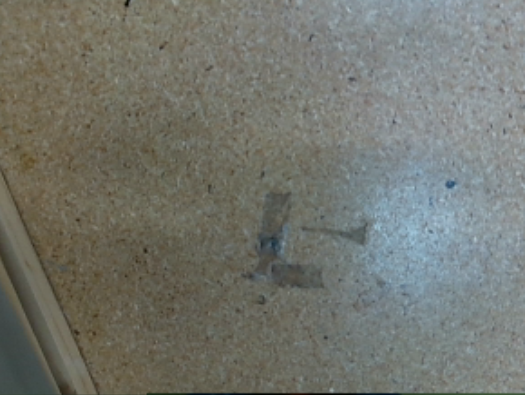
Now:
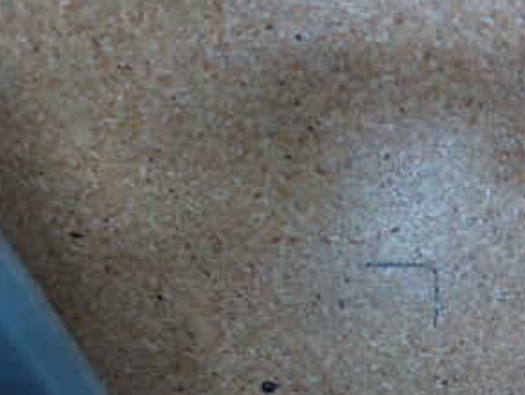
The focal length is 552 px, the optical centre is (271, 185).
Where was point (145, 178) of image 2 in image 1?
[401, 46]
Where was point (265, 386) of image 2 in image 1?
[448, 184]
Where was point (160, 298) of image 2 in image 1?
[394, 122]
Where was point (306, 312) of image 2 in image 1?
[482, 135]
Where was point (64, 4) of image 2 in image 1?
out of view
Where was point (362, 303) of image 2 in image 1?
[517, 131]
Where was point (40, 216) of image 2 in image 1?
[333, 66]
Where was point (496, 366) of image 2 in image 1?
out of view
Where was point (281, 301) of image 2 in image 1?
[468, 128]
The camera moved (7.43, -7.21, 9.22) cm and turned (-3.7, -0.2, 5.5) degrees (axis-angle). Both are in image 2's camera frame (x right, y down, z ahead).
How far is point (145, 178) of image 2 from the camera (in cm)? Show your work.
In image 1: (401, 46)
Lens distortion: small
With the camera's turn undone = (401, 46) rotated by (3.7, 0.2, -5.5) degrees = (390, -5)
Shift in x = 390 - 145 = 245 px
Pixels from centre = 390 - 271 = 119 px
Depth = (focal length × move right - pixels from centre × move ahead) / shift = (552 × 7.43 - 119 × 9.22) / 245 = (4101.36 - 1097.18) / 245 = 3004.18 / 245 = 12.3 cm
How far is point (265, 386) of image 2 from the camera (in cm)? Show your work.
In image 1: (448, 184)
Lens distortion: small
With the camera's turn undone = (448, 184) rotated by (3.7, 0.2, -5.5) degrees = (448, 131)
Shift in y = 131 - 386 = -255 px
Pixels from centre = 131 - 185 = -54 px
Depth = (focal length × move down - pixels from centre × move ahead) / shift = (552 × (-7.21) - (-54) × 9.22) / (-255) = (-3979.92 - (-497.88)) / (-255) = -3482.04 / (-255) = 13.7 cm
